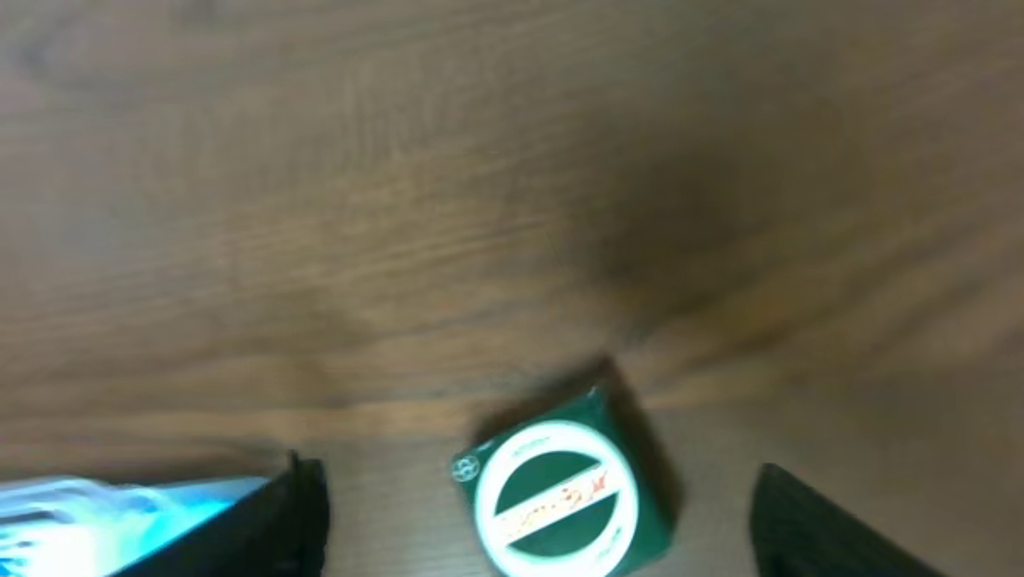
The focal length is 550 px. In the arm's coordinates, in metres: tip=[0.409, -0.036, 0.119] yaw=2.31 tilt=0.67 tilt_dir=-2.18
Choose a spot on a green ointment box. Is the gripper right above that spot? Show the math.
Green ointment box: pixel (568, 519)
Going straight down, the gripper lands at: (589, 466)
Offset right in the image: about -0.008 m
Offset up in the image: about -0.017 m
Image right, in the arm's axes = (cos(yaw), sin(yaw)) = (cos(2.31), sin(2.31)) = (-0.674, 0.739)
Image up, in the arm's axes = (-sin(yaw), cos(yaw)) = (-0.739, -0.674)
Move = offset right * image right + offset up * image up = -0.008 * (-0.674, 0.739) + (-0.017) * (-0.739, -0.674) = (0.018, 0.006) m
Target = tip + move = (0.409, -0.036) + (0.018, 0.006) = (0.427, -0.030) m
Distance to move = sqrt(0.018^2 + 0.006^2) = 0.019 m
Lined up (within 0.02 m)? 0.019 < 0.02, so yes
